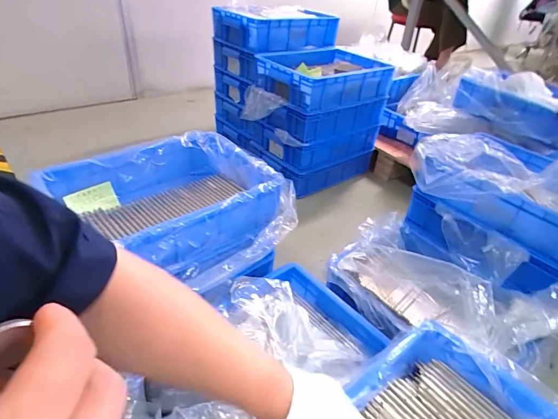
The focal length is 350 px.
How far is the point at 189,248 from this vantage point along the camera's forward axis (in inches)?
25.18

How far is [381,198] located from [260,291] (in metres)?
0.761

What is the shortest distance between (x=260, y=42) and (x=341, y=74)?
1.127 ft

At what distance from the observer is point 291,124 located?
1.164m

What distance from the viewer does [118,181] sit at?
0.795 m

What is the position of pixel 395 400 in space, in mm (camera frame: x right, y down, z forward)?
(169, 277, 505)

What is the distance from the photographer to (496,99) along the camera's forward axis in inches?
45.68

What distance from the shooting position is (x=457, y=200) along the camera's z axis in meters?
0.819

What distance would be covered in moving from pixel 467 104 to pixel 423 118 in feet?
0.493

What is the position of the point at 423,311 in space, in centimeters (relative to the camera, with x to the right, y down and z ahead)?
(28.6, 20.1, 69.2)

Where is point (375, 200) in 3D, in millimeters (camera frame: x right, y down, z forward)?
(363, -35, 1332)

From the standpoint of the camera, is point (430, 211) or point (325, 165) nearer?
point (430, 211)

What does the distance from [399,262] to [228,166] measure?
453 mm

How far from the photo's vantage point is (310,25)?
53.59 inches

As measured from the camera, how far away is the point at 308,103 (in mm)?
1139

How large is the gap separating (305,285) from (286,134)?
1.856ft

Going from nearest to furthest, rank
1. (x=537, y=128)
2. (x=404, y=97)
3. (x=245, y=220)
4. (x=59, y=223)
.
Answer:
(x=59, y=223), (x=245, y=220), (x=537, y=128), (x=404, y=97)

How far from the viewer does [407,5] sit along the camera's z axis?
6.814 feet

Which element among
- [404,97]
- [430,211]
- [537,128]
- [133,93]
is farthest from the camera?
[133,93]

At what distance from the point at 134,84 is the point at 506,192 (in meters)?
1.819

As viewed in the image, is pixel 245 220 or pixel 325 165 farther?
pixel 325 165

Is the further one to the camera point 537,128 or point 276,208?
point 537,128

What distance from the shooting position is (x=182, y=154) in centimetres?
90.1
